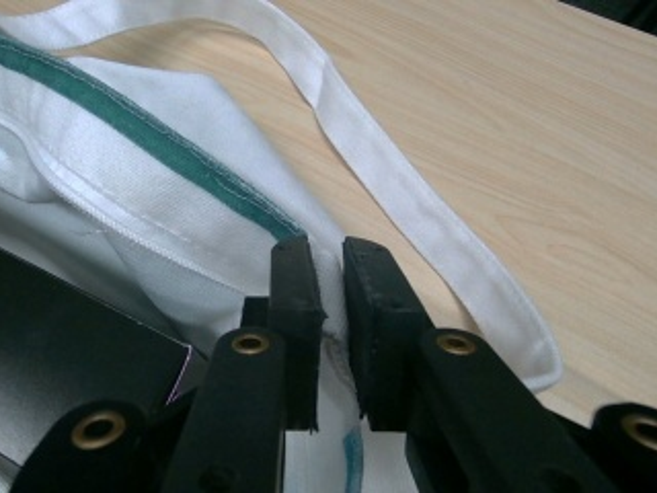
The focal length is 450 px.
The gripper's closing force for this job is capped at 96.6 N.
- Can you tell me which is farther away, point 290,46 or point 157,155?
- Point 290,46.
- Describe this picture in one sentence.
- A black two-fingered gripper is at the edge of a white fabric bag with a green stripe, which lies on a light wood-grain surface with a black object at its opening.
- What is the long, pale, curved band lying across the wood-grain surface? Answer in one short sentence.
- It is a white fabric strap.
- Give the 3D distance separating the white handle strap at 407,194 and point 440,471.
- 16.2cm.
- distance camera point 89,344
- 12.6cm.
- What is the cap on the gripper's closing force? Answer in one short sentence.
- The closing force is capped at 96.6 N.
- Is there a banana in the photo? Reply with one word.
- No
- What's the distance to the white handle strap at 407,194 from the camera position?
- 21.7cm.
